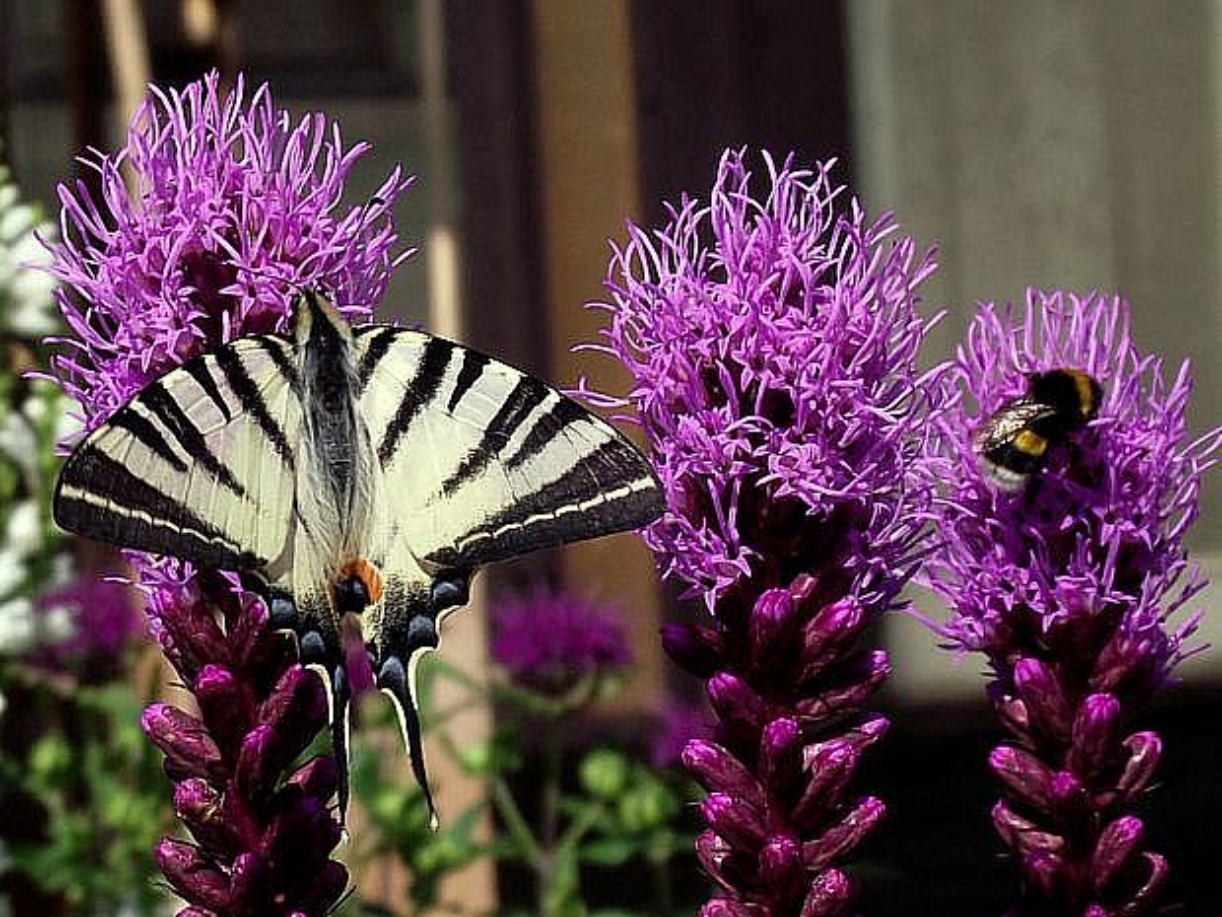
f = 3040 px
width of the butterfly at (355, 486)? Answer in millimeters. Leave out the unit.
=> 70
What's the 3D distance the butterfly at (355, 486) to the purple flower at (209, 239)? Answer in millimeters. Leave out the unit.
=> 34
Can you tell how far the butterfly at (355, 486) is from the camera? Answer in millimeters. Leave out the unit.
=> 359
